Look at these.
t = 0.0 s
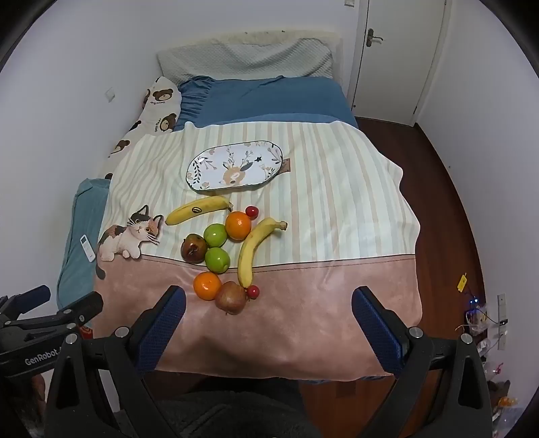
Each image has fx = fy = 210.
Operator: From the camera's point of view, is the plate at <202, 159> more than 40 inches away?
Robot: No
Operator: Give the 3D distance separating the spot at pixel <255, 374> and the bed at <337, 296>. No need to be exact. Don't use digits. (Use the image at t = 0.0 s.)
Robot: Ten inches
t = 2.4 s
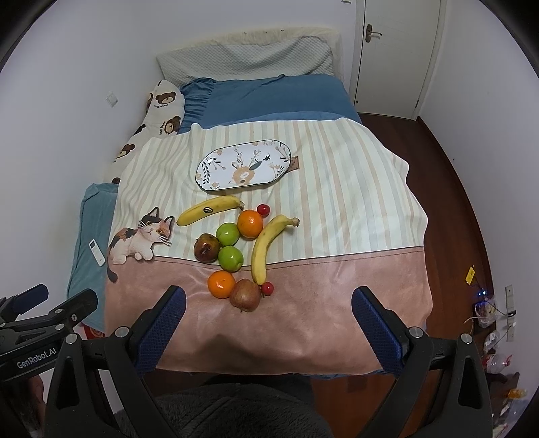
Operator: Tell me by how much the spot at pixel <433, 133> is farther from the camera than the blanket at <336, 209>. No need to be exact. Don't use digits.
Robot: Forty-three inches
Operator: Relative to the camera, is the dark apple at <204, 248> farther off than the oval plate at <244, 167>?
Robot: No
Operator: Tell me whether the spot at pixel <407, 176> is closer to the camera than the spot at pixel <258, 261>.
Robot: No
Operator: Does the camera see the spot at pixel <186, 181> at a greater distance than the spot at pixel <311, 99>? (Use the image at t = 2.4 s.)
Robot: No
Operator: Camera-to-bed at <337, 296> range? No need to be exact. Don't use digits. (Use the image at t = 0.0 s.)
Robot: Fifteen inches
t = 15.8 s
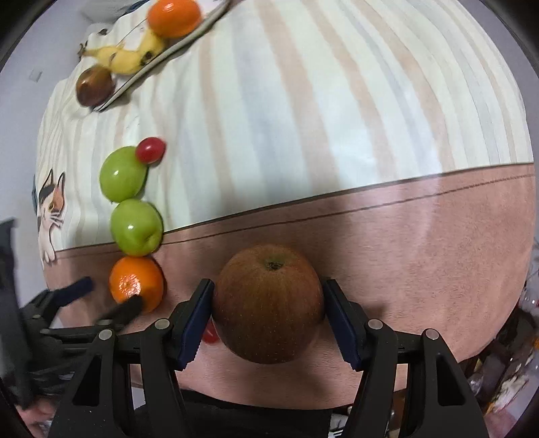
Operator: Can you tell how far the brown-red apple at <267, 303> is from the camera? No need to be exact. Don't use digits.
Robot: Three inches
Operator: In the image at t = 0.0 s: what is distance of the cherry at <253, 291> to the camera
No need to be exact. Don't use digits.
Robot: Seventeen inches
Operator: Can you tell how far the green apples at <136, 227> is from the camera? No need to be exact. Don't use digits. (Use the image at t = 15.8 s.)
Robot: Six inches
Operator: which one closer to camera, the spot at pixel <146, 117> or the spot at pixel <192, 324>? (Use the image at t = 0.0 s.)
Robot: The spot at pixel <192, 324>
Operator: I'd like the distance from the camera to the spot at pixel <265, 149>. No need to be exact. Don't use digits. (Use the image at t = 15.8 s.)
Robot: Six inches
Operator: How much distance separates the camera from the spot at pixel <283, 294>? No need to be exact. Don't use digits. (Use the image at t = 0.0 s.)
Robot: Sixteen inches
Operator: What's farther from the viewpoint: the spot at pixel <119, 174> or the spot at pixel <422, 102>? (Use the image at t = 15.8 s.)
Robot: The spot at pixel <119, 174>
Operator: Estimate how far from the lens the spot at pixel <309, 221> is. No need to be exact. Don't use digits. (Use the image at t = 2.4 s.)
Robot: Eighteen inches
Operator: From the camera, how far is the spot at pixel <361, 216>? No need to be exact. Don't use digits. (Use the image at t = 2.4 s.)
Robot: Seventeen inches
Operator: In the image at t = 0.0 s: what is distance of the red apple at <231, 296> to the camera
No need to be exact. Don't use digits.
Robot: Sixteen inches
